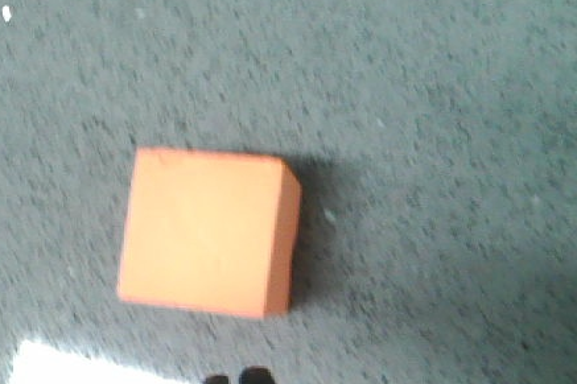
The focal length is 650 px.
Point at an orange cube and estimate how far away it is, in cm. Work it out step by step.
Pixel: (210, 230)
Opposite edges: (201, 310), (220, 152)
Apparent size = √((220 - 201)² + (310 - 152)²) = 159 px
Physical size ≈ 6.1 cm
Depth = focal length · physical size / apparent size = 650 · 6.1 / 159 = 24.9 cm
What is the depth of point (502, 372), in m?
0.277
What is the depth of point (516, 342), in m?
0.278
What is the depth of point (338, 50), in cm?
30.7
